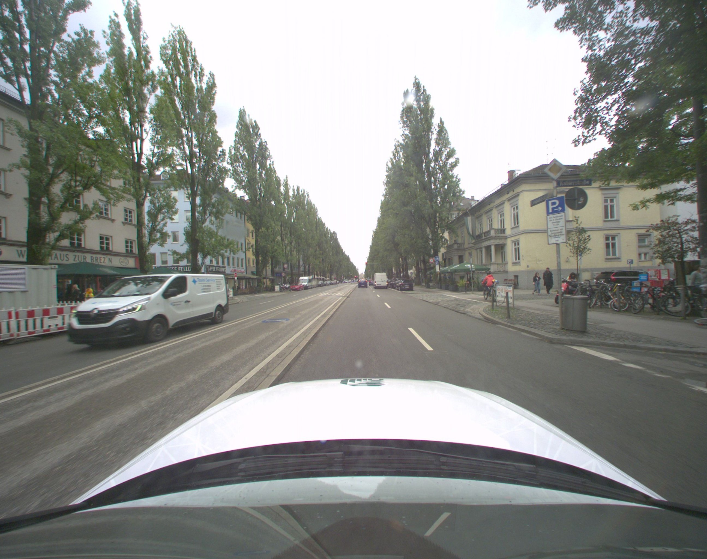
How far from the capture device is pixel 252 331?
7623 mm

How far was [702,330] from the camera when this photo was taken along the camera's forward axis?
633cm

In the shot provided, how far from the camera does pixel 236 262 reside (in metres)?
47.2

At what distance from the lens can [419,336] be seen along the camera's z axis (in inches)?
269

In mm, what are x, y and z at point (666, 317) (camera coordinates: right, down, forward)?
(9173, 1174, 7876)

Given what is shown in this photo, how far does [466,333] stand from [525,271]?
922 inches

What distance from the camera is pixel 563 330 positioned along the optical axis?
660 centimetres

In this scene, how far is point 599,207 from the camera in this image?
25785mm

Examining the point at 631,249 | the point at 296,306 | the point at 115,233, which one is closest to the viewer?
the point at 296,306

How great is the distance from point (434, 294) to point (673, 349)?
674 inches

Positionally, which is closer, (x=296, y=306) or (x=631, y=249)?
(x=296, y=306)

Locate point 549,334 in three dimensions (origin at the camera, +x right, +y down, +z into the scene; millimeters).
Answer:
(4625, 1345, 6402)

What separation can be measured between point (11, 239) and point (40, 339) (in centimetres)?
1467

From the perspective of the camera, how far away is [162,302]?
7.59 metres

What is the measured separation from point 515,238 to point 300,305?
79.2ft

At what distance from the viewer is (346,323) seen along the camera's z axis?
9242 mm

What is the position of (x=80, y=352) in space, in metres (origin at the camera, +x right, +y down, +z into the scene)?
(-6.96, 1.83, 6.61)

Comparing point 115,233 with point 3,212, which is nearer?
point 3,212

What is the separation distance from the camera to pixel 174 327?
7996 mm

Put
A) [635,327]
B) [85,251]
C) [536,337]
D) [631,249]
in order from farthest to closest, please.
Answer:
1. [631,249]
2. [85,251]
3. [635,327]
4. [536,337]

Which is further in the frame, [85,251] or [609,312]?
[85,251]

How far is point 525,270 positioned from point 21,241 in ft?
130

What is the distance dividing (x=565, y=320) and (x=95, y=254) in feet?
104
